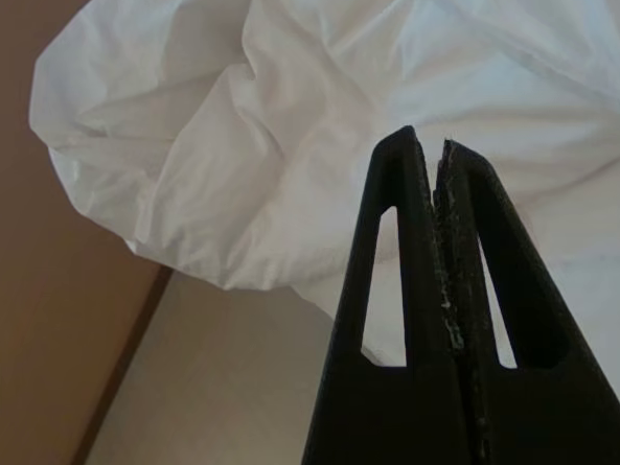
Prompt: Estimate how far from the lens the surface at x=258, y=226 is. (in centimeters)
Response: 63.2 centimeters

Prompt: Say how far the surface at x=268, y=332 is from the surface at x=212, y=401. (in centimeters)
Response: 27.2 centimeters

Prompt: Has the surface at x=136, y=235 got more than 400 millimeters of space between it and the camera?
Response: yes

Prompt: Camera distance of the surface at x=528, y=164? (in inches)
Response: 15.9 inches

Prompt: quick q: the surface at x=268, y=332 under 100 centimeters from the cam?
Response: no

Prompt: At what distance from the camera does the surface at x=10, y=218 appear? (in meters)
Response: 1.848 meters

